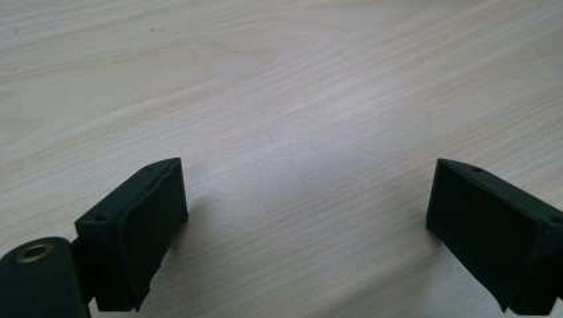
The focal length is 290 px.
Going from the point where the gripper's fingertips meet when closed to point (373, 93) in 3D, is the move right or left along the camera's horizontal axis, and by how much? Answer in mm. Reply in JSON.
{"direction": "right", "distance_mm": 31}

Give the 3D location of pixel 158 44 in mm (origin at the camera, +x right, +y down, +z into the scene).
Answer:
(-60, -56, 141)

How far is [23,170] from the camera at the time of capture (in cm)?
11.0

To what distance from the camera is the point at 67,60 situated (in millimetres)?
136

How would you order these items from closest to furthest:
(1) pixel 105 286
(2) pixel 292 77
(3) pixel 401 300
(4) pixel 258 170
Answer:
(1) pixel 105 286, (3) pixel 401 300, (4) pixel 258 170, (2) pixel 292 77

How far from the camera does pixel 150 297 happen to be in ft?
0.294

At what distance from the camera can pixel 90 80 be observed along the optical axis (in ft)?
0.427

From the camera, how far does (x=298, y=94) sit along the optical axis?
0.413ft

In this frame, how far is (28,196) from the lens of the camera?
10.5cm

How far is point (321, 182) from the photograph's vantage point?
0.107 meters

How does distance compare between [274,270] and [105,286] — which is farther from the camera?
[274,270]

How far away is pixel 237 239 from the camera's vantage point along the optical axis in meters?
0.098

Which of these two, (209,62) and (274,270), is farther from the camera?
(209,62)

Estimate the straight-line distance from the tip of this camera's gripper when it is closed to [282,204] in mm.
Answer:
17

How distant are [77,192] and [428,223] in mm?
127

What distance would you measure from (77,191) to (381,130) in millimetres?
120

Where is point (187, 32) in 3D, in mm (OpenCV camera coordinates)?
(-46, -64, 144)

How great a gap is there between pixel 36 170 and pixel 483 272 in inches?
5.94

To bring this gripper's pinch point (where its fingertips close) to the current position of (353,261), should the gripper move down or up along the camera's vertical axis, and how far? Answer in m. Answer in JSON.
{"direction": "down", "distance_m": 0.027}

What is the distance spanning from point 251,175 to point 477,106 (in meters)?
0.101

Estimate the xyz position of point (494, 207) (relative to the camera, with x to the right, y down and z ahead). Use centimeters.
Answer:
(4.9, 1.1, 6.6)

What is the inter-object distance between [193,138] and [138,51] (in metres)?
0.060

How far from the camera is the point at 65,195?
0.105m

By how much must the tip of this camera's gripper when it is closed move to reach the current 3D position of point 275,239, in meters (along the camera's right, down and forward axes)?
(-0.012, 0.021, -0.015)

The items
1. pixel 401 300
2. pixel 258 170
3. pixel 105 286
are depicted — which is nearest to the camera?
pixel 105 286

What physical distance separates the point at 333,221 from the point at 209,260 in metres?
0.044
